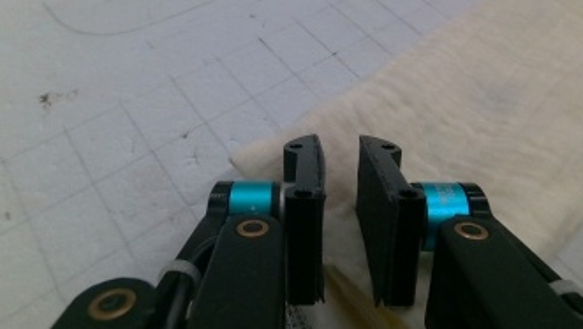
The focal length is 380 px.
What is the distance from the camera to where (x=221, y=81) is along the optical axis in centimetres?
14.4

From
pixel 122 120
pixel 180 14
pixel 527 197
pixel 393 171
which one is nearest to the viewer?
pixel 393 171

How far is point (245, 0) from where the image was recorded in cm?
16.9

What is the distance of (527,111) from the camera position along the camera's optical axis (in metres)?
0.135

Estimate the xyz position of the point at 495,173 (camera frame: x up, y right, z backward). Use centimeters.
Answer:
(-0.3, 6.2, -11.4)

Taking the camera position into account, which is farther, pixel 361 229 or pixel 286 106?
pixel 286 106

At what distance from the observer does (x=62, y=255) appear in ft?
0.357

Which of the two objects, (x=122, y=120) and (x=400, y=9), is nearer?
(x=122, y=120)

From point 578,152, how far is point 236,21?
0.138 m

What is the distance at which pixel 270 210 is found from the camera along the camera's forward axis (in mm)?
80

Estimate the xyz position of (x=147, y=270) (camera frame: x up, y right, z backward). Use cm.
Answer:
(-2.9, -4.0, -10.8)

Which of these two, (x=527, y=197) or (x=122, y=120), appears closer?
(x=527, y=197)

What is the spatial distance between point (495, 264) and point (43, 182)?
125 mm

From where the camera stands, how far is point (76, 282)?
0.346ft

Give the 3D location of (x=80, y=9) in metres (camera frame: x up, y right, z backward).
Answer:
(0.066, -0.090, -0.161)

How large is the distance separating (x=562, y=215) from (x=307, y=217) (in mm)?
80

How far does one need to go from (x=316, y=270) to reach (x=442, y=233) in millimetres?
26

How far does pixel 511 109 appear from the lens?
134 millimetres

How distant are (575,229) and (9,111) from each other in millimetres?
183

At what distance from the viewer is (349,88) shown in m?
0.139

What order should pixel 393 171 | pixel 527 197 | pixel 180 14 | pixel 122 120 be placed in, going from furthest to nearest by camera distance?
pixel 180 14, pixel 122 120, pixel 527 197, pixel 393 171

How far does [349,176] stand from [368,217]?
1.9 centimetres

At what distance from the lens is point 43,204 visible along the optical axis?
116 mm
